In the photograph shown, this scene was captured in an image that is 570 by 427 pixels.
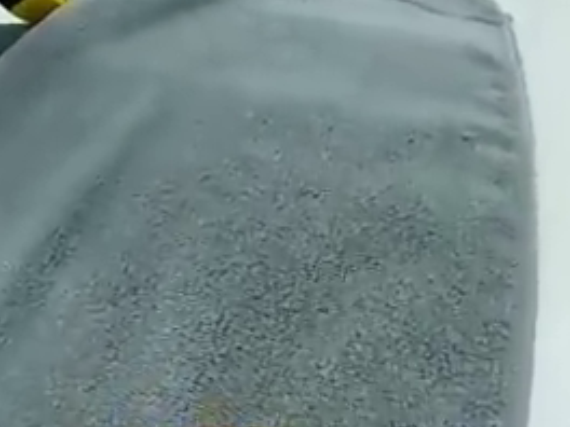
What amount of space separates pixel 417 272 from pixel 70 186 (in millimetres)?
140

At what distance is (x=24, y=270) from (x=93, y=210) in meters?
0.036

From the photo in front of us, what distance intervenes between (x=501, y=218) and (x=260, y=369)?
4.39 inches

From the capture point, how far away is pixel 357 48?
0.781 feet

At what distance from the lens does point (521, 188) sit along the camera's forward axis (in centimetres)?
18.1

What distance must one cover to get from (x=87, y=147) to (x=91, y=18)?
4.60 inches

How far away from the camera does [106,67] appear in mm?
225

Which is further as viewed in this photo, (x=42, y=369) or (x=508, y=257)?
(x=508, y=257)

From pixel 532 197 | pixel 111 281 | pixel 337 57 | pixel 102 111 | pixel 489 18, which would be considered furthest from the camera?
pixel 489 18

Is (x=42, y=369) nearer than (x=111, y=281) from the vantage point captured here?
Yes

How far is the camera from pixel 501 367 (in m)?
0.134

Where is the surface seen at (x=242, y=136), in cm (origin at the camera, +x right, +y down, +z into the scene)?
(-1.7, -3.3, 19.2)

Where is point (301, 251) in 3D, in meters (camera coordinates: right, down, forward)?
(0.006, 0.013, 0.158)

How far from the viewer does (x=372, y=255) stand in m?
0.158

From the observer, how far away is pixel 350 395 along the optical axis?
0.420 ft

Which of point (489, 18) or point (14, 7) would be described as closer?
point (14, 7)

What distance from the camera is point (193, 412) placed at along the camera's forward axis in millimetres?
123

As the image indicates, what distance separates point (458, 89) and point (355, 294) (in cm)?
13.4

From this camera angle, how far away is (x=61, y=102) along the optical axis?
0.681ft

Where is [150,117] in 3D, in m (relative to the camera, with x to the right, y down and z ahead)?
(-0.061, -0.044, 0.199)

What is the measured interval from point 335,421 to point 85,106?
179 millimetres

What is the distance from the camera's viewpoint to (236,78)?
0.715ft

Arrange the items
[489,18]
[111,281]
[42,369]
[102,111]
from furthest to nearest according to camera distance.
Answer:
[489,18] > [102,111] > [111,281] > [42,369]
